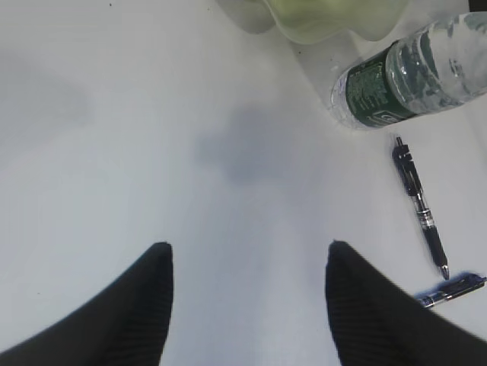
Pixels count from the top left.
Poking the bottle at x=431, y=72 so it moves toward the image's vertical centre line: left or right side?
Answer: Right
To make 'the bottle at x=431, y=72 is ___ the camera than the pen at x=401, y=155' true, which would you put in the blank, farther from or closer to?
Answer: Closer to
